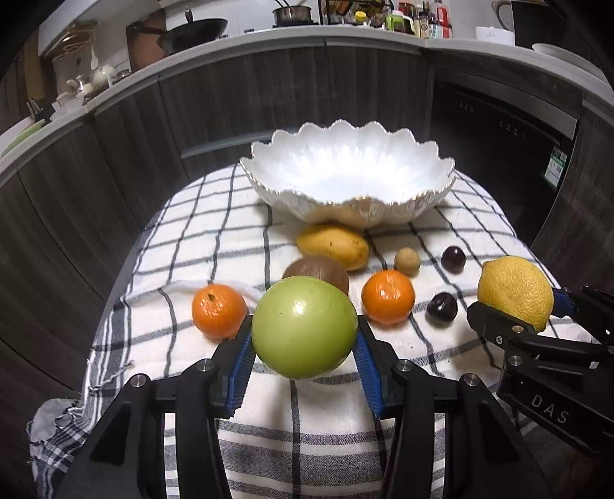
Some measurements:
- depth check: pixel [455, 167] vs pixel [174, 328], which is farther
Answer in JSON.
- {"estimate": "pixel [455, 167]"}
- Which of pixel [304, 280] and pixel [176, 142] is at the front, depth-wise? Answer in JSON.
- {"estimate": "pixel [304, 280]"}
- For the log: distance between pixel [400, 142] and pixel [330, 430] (cm)? Roughly is fine. Answer in JSON.
- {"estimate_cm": 41}
- Kindly provide the distance between pixel [455, 167] and pixel [379, 133]. (in cm) Roughly is fine. Answer in JSON.
- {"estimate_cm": 50}
- Find the distance between pixel [400, 142] and the camera. (in cm) Roughly is fine. Answer in JSON.
- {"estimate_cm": 35}
- Report the depth value at pixel [379, 133]. (in cm) Roughly is fine. Answer in JSON.
- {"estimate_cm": 37}
